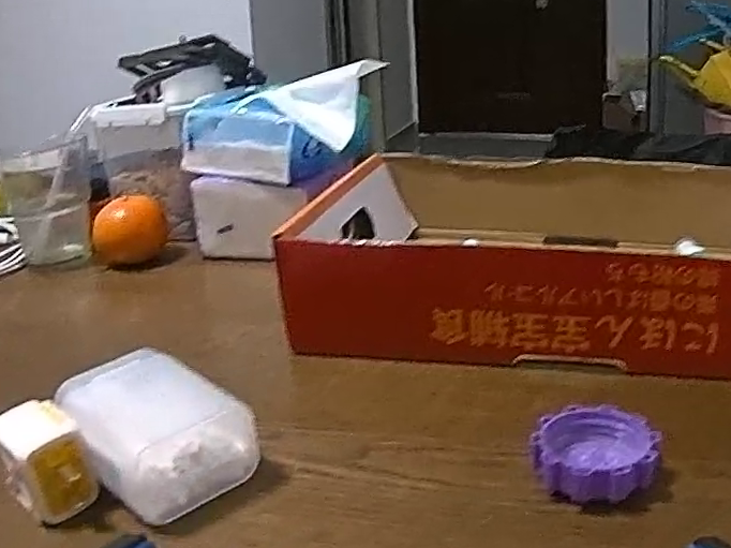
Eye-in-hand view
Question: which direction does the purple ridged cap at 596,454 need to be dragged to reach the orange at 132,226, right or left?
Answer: left

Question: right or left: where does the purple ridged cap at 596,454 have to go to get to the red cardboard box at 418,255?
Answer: left

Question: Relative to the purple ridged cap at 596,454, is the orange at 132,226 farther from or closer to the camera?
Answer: farther

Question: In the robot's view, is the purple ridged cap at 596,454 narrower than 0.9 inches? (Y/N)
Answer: N

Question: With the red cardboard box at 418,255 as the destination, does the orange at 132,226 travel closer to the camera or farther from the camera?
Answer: closer

